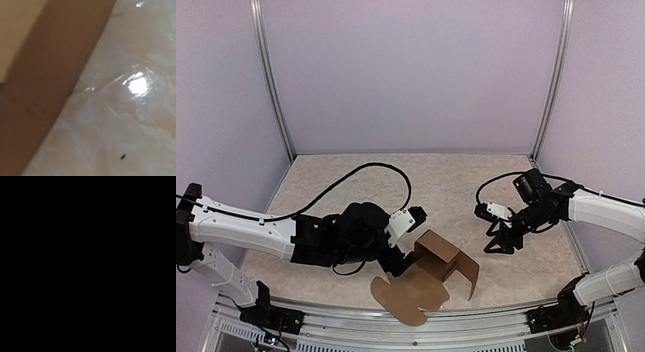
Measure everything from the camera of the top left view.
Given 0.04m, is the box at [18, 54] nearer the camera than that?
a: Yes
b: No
b
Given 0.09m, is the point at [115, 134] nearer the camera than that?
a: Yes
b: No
b
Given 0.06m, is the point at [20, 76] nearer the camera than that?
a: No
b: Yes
a
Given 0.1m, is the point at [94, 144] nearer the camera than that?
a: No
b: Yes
a
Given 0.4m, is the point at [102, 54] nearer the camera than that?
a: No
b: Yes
b
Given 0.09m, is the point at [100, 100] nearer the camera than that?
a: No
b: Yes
a
